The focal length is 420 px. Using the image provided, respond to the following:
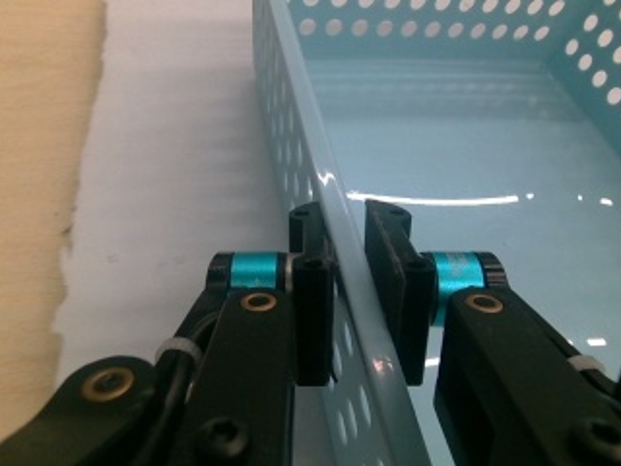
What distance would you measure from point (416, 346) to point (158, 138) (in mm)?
175

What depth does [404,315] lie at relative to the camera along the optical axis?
80 millimetres

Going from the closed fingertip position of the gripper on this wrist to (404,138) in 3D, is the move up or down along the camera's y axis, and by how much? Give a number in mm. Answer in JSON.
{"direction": "up", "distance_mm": 61}

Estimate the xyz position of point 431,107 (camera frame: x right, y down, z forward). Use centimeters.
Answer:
(7.3, -7.6, 25.4)

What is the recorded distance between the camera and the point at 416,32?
25.8 cm

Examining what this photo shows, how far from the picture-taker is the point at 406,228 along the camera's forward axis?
3.81 inches

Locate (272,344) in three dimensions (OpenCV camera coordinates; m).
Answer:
(-0.006, 0.017, 0.063)

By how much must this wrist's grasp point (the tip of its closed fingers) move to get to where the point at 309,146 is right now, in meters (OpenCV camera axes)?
(-0.009, -0.031, 0.002)

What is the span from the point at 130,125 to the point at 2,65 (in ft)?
0.35

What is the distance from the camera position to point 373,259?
3.72 inches

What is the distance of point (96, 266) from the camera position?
170 mm

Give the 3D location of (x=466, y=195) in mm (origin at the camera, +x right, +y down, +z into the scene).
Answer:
(82, -20, 222)

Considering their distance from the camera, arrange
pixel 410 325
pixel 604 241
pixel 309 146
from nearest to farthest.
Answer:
1. pixel 410 325
2. pixel 309 146
3. pixel 604 241

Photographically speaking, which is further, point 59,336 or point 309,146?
point 59,336

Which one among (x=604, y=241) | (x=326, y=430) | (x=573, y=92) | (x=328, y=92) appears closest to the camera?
(x=326, y=430)

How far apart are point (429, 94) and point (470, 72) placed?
3.9 centimetres

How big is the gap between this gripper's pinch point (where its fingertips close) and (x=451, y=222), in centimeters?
11.6

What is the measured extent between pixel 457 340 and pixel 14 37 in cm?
31.6

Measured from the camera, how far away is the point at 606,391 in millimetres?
61

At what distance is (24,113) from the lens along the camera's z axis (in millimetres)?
228

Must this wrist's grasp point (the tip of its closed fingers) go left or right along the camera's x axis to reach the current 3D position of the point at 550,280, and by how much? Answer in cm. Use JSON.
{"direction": "right", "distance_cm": 10.5}

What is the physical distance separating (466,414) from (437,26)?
0.25 m

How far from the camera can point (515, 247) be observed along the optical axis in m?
0.21

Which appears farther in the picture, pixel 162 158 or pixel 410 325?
pixel 162 158

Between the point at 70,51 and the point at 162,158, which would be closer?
the point at 162,158

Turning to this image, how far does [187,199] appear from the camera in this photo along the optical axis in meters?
0.19

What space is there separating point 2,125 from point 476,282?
250 mm
